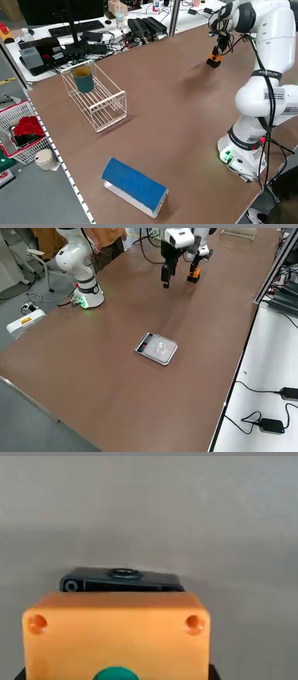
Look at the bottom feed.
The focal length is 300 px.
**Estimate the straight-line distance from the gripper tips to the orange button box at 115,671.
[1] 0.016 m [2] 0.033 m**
2

